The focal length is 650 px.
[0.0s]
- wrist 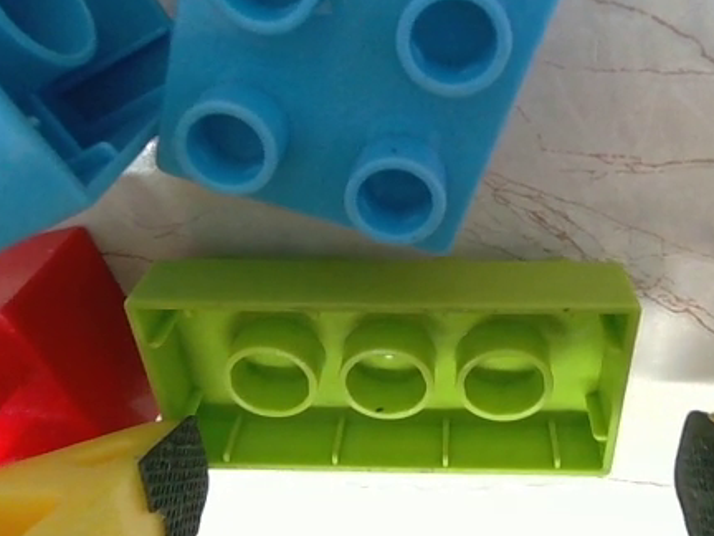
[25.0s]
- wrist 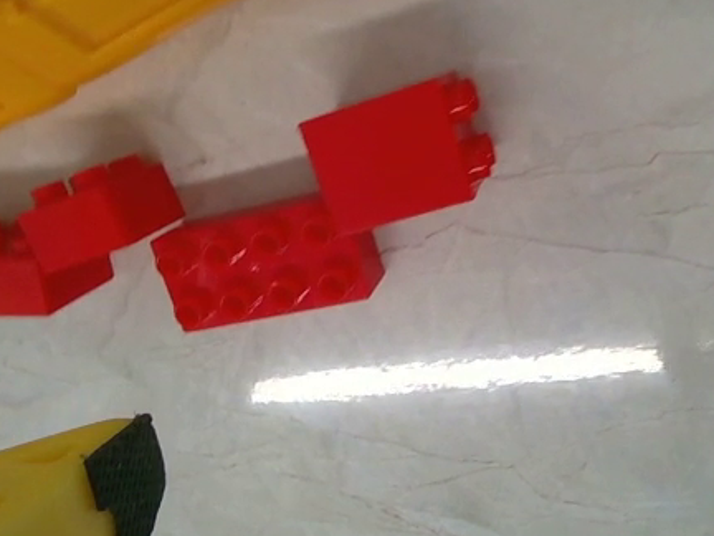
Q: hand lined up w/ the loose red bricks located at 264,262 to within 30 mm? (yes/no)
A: No.
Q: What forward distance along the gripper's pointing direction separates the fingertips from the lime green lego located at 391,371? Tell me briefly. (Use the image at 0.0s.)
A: Estimated 7 mm.
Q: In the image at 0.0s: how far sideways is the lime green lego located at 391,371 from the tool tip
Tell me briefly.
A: Close to 7 mm left.
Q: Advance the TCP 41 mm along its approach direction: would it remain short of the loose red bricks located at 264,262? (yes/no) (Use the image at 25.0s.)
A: Yes.
